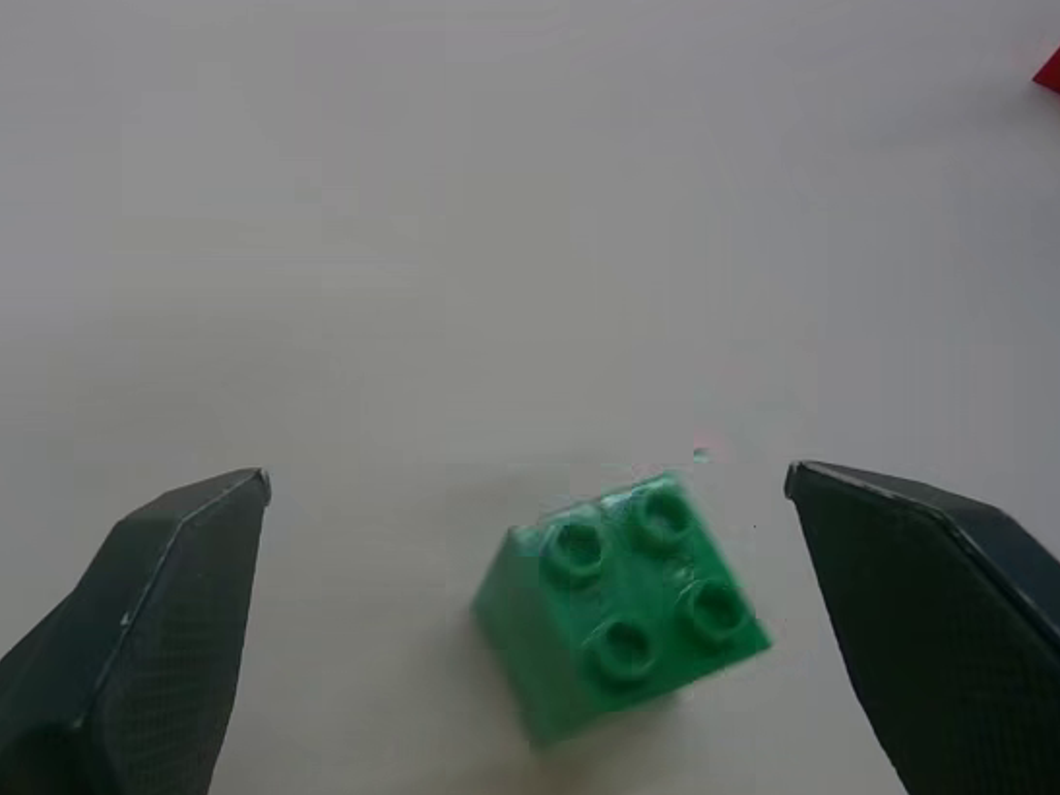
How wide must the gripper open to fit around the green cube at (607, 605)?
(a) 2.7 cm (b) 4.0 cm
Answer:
b
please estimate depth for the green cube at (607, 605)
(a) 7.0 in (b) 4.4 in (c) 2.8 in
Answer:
b
